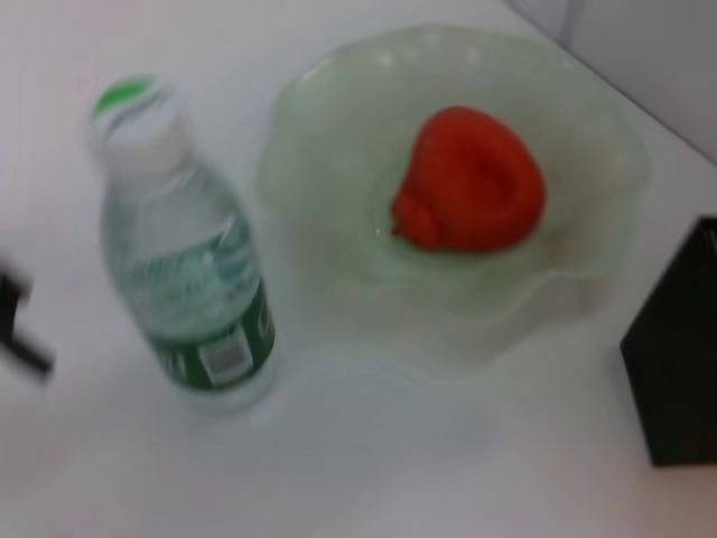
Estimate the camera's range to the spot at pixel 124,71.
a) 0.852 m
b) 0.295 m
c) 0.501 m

c

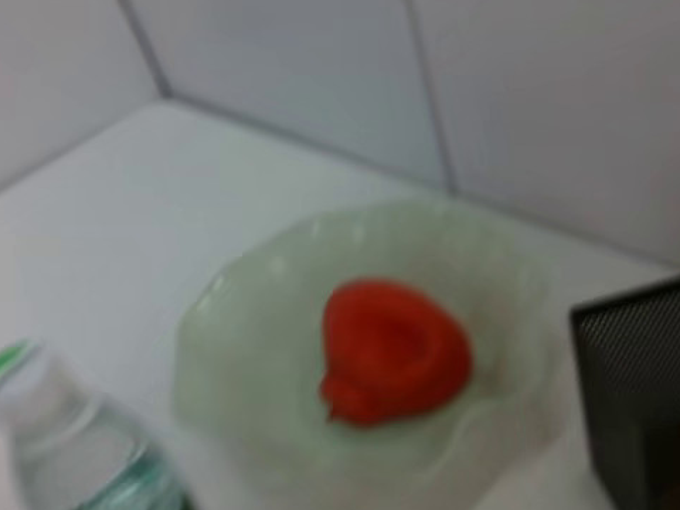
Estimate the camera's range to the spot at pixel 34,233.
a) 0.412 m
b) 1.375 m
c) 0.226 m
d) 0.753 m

d

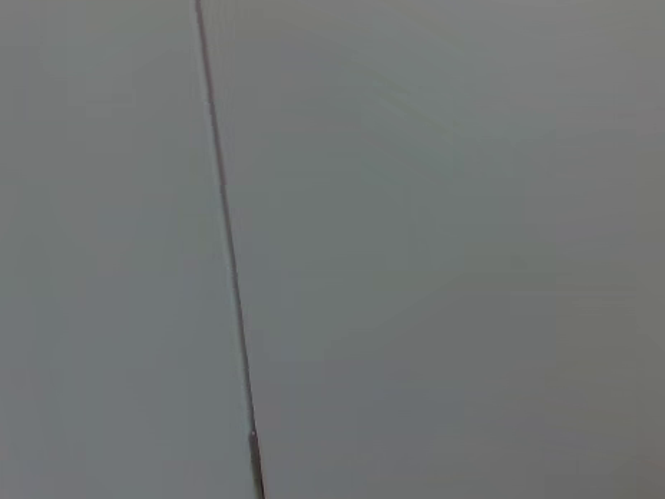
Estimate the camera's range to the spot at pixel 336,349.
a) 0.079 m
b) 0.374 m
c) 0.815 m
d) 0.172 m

b

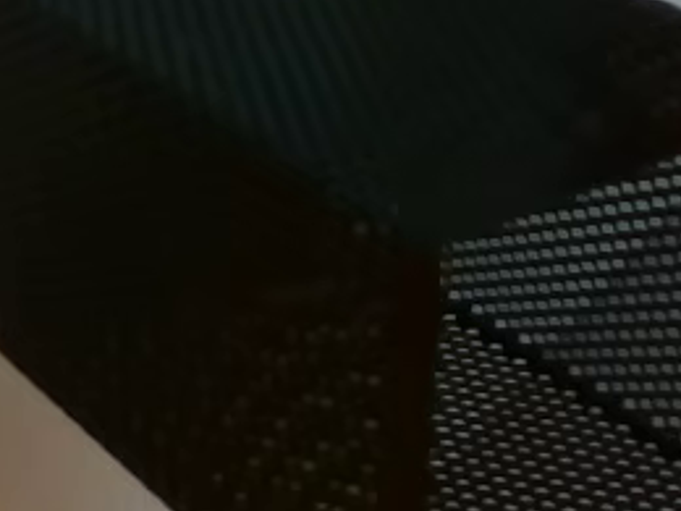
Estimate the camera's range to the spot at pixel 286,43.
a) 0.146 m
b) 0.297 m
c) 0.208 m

c

